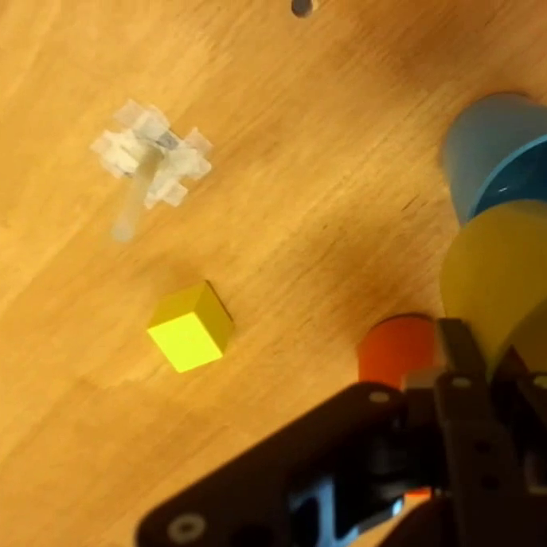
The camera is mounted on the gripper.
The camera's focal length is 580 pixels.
<question>Suppose the fingers open to 2.2 in. Is the small yellow cube at (189, 325) narrow enough to slip between them? (Y/N)</question>
<answer>Y.</answer>
<question>Does the small yellow cube at (189, 325) need moving right or left to be centred horizontally in the frame?</question>
<answer>Right.</answer>
